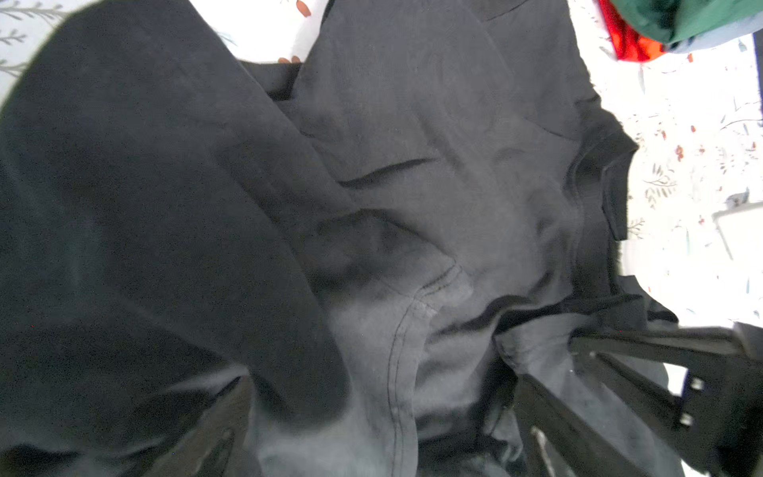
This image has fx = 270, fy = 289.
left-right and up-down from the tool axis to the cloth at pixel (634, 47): 0.229 metres to the right, 0.124 metres up
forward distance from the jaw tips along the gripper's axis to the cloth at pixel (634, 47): 0.220 metres
